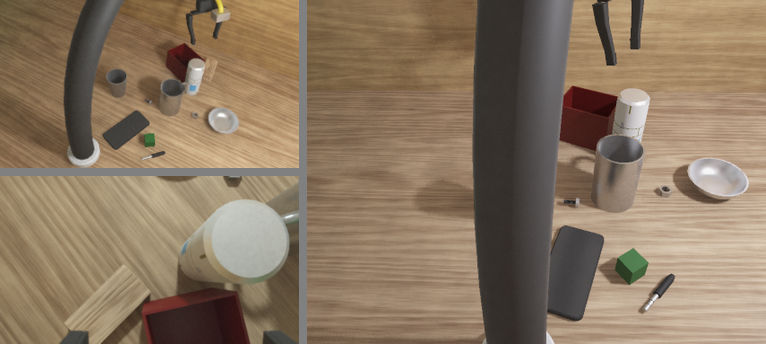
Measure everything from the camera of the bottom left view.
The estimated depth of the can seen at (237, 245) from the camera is 0.138 metres.
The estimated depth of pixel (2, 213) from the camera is 0.277 metres.
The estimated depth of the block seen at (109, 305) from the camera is 0.245 metres.
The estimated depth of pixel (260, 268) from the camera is 0.137 metres.
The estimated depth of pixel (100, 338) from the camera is 0.242 metres.
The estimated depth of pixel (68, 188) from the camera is 0.279 metres.
